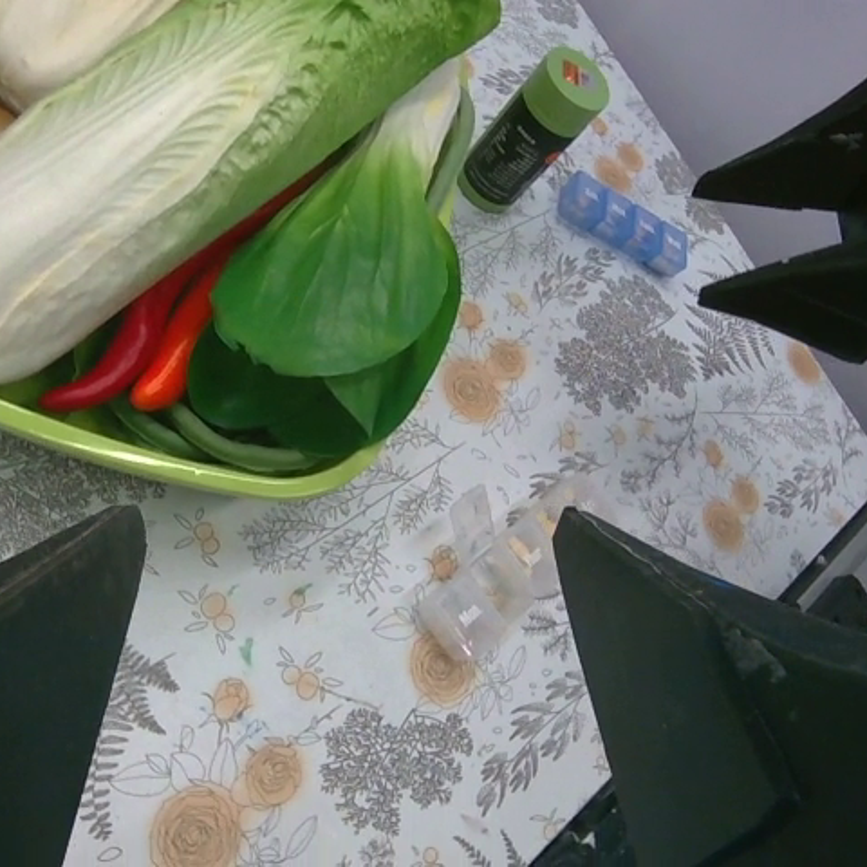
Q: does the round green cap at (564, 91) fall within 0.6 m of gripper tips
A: Yes.
